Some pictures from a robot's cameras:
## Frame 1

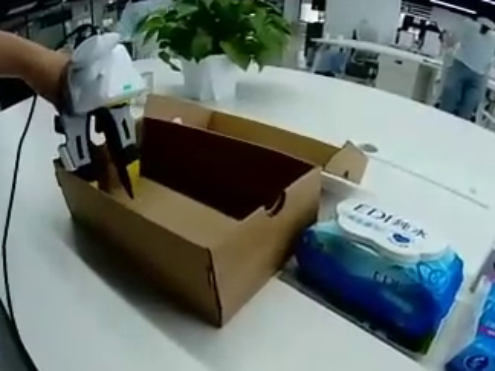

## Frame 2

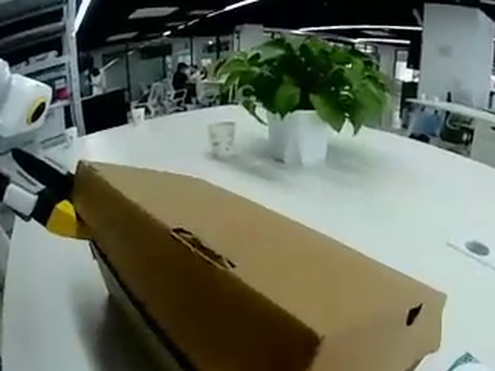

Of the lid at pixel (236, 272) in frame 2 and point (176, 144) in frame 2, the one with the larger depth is point (176, 144) in frame 2.
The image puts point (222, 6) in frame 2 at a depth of 5.64 m.
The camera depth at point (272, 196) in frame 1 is 0.36 m.
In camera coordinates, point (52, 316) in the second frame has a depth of 0.30 m.
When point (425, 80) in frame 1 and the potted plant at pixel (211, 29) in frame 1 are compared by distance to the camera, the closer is the potted plant at pixel (211, 29) in frame 1.
